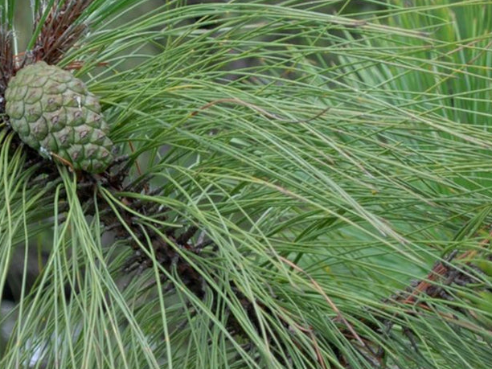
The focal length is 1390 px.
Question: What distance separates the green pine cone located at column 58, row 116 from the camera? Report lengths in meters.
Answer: 0.685m

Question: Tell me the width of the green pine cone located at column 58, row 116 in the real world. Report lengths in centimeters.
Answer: 4.0cm

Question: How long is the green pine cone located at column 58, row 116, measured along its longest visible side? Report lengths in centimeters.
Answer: 6.5cm

